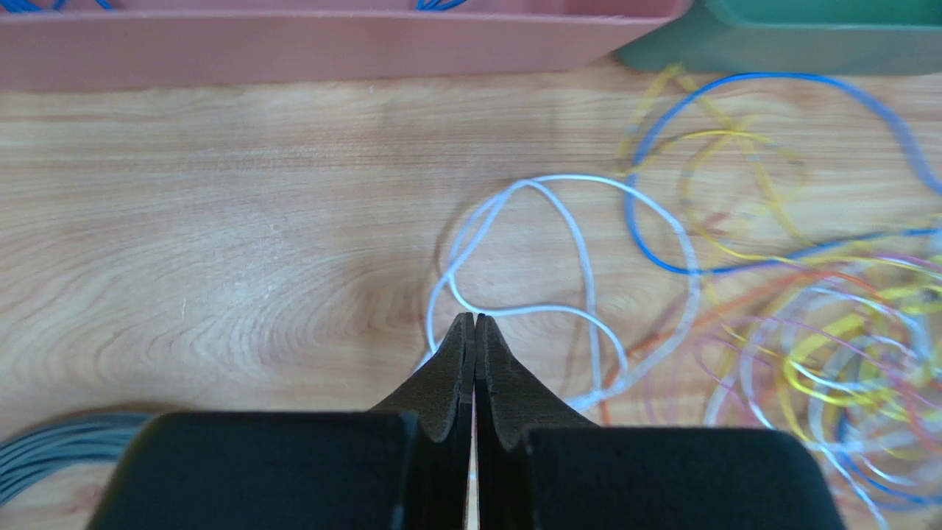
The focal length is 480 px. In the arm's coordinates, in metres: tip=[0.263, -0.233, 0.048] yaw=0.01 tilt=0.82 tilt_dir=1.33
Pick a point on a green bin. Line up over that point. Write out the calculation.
Green bin: pixel (874, 37)
Where the gripper would land: (449, 308)
Gap right in the picture ≈ 0.133 m
Gap up in the picture ≈ 0.097 m
Picture right, in the arm's axes = (cos(yaw), sin(yaw)) = (cos(0.01), sin(0.01)) = (1.000, 0.010)
Picture up, in the arm's axes = (-sin(yaw), cos(yaw)) = (-0.010, 1.000)
Move = gap right × picture right + gap up × picture up = 0.133 × (1.000, 0.010) + 0.097 × (-0.010, 1.000) = (0.132, 0.098) m
Goal = tip + move = (0.263, -0.233) + (0.132, 0.098) = (0.395, -0.135) m
Distance to move = √(0.132² + 0.098²) = 0.164 m
Lined up before the move (within 0.02 m)? 0.164 ≥ 0.02, so no
